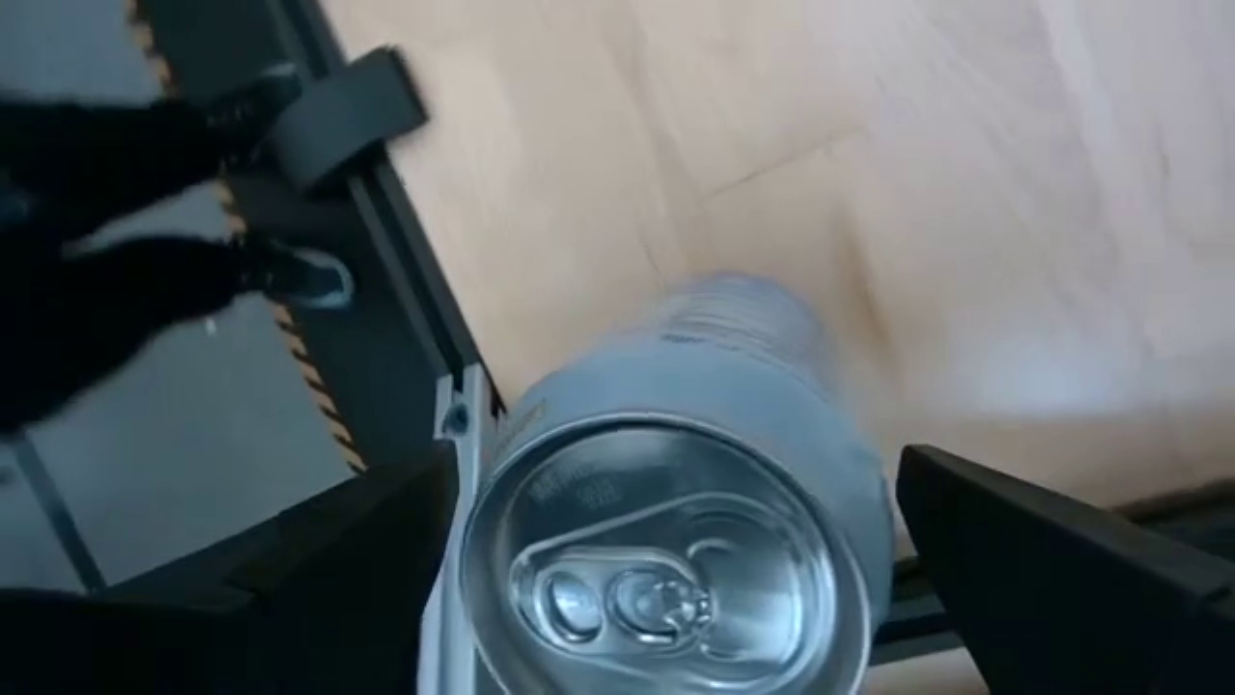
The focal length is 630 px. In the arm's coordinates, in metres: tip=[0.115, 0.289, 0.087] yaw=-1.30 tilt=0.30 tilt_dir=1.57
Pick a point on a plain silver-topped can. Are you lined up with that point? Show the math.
Plain silver-topped can: at (676, 562)
Where the gripper would land: (681, 457)
Offset right in the image: about 0.002 m
Offset up in the image: about -0.010 m
Image right, in the arm's axes = (cos(yaw), sin(yaw)) = (cos(-1.30), sin(-1.30)) = (0.267, -0.964)
Image up, in the arm's axes = (-sin(yaw), cos(yaw)) = (0.964, 0.267)
Move = offset right * image right + offset up * image up = 0.002 * (0.267, -0.964) + (-0.010) * (0.964, 0.267) = (-0.009, -0.005) m
New position = tip + move = (0.115, 0.289) + (-0.009, -0.005) = (0.106, 0.284) m
Distance to move = sqrt((-0.009)^2 + (-0.005)^2) = 0.010 m
Lined up (within 0.02 m)? 0.010 < 0.02, so yes
